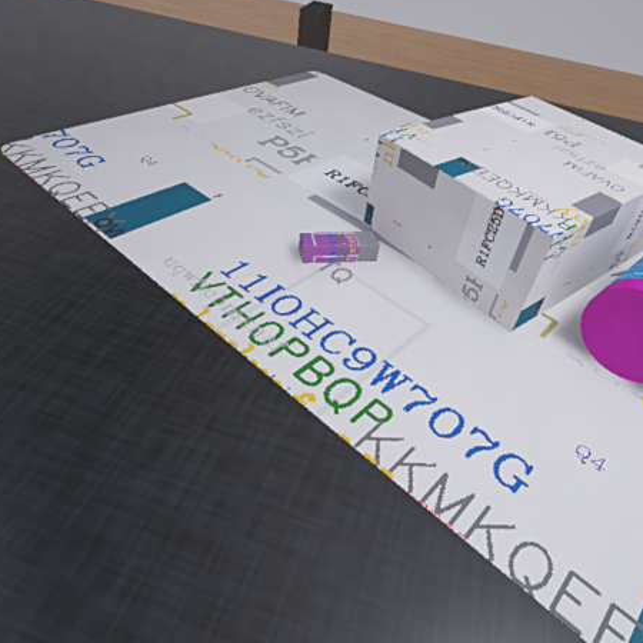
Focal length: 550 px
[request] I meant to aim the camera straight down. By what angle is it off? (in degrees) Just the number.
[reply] 47
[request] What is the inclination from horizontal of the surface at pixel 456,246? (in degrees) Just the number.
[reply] 90
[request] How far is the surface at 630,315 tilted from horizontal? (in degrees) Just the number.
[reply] 90
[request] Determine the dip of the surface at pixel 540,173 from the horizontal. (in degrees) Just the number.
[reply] 0
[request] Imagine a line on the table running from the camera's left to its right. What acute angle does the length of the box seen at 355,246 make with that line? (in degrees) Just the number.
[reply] 11
